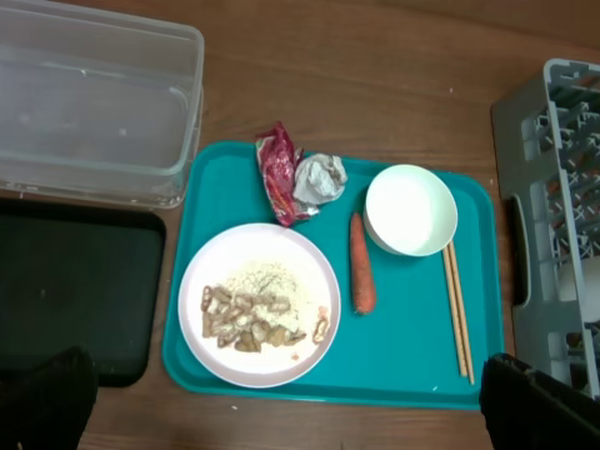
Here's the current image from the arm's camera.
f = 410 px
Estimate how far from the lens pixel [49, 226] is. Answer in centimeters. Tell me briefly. 46.6 cm.
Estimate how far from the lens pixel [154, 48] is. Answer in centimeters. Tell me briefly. 48.5 cm.
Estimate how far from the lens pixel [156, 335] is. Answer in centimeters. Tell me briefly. 45.5 cm.
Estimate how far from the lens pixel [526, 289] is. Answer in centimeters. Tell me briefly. 52.7 cm.
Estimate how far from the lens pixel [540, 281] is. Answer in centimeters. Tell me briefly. 50.8 cm.
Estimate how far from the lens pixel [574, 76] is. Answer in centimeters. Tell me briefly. 56.9 cm.
